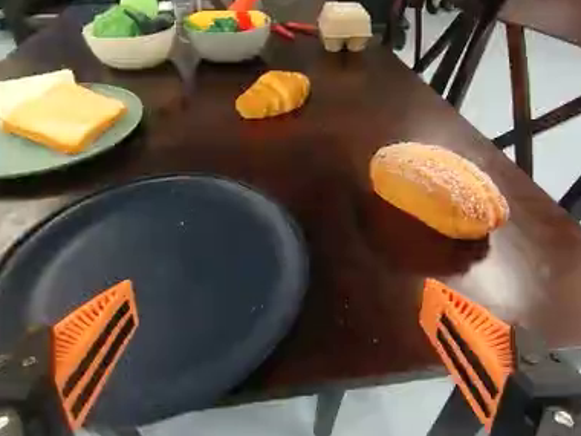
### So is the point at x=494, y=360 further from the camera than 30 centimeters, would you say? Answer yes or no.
No

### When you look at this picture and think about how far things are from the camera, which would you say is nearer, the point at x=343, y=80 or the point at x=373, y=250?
Between the point at x=343, y=80 and the point at x=373, y=250, the one closer to the camera is the point at x=373, y=250.

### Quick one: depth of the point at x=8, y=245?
Seen from the camera, the point at x=8, y=245 lies at a depth of 31.0 centimeters.

